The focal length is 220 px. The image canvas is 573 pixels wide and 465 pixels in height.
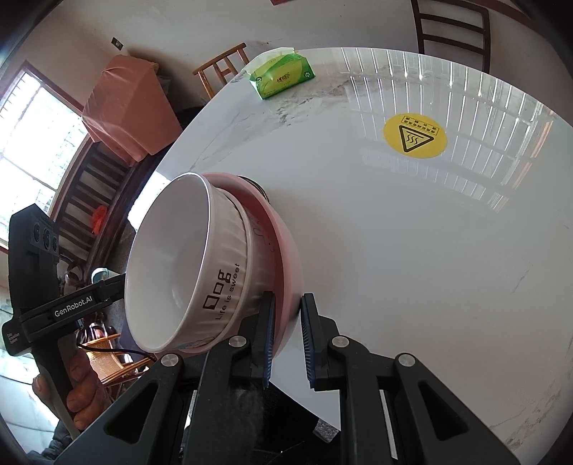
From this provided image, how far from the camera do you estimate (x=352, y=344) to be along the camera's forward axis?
0.249 feet

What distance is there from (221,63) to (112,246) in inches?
81.73

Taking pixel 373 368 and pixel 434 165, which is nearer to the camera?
pixel 373 368

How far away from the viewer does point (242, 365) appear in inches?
2.75

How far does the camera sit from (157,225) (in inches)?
6.24

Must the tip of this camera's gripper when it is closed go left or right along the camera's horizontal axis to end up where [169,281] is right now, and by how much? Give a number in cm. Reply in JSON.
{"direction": "left", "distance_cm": 9.6}

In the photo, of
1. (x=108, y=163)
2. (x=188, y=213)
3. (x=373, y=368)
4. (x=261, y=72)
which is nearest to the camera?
(x=373, y=368)

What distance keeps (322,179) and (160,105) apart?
2154mm

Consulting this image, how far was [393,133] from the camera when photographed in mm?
265

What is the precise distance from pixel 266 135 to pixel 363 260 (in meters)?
0.287

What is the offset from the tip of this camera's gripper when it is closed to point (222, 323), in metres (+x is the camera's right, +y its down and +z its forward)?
(-0.032, 0.003, -0.029)

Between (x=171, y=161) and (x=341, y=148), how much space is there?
1.496ft

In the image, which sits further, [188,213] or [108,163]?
[108,163]

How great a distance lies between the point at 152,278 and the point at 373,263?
21.3 centimetres

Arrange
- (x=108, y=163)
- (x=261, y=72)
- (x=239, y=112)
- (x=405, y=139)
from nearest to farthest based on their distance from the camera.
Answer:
(x=405, y=139) → (x=261, y=72) → (x=239, y=112) → (x=108, y=163)

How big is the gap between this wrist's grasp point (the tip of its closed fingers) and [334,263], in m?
0.125

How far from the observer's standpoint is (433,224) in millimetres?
207

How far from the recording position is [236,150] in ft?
1.288

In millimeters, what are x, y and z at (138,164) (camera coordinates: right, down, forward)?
(-1545, -822, 1829)

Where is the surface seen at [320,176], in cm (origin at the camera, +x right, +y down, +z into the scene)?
(4.7, -9.0, 29.0)

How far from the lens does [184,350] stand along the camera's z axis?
9.8cm

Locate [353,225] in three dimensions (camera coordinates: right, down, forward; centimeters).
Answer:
(7.8, -2.0, 24.8)

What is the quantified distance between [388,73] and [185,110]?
2521 mm

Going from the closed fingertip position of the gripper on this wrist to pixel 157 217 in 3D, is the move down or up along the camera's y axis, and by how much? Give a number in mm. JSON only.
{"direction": "up", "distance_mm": 57}

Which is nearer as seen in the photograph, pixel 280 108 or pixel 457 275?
pixel 457 275

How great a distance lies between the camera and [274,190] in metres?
0.314

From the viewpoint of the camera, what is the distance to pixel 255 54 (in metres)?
1.052
